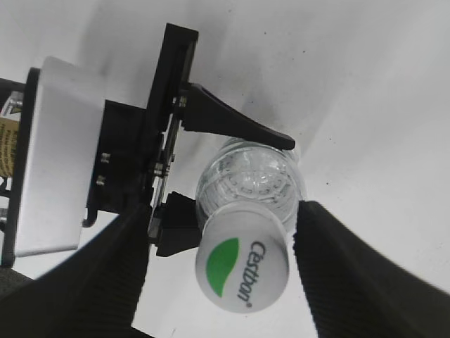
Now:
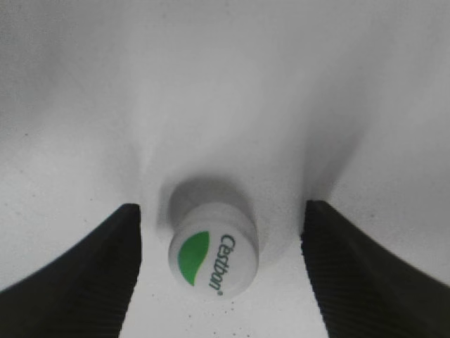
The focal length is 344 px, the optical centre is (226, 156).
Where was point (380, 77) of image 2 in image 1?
out of view
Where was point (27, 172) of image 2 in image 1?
[351, 191]
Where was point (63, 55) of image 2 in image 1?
[384, 141]
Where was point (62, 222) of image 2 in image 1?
[363, 215]
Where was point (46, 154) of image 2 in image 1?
[363, 183]
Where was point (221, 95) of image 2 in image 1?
out of view
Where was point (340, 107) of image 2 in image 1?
out of view
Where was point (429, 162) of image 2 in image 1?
out of view
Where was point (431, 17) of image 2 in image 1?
out of view
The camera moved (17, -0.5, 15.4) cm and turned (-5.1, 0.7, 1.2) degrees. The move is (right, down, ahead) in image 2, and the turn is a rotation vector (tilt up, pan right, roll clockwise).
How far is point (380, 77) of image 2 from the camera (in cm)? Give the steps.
Match in image 1: out of view, so can't triangulate
Estimated depth ≈ 10.1 cm
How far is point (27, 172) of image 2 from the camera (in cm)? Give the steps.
Match in image 1: (351, 191)
Lens distortion: small
Without the rotation = (351, 191) rotated by (5.1, -0.7, -1.2) degrees = (346, 158)
Disparity in x = 346 − 27 = 319 px
Pixels from centre = 346 − 226 = 120 px
Depth = (focal length × move right − pixels from centre × move ahead) ÷ disparity = (344 × 17 − 120 × 15.4) ÷ 319 = (5848 − 1848) ÷ 319 = 4000 ÷ 319 = 12.5 cm
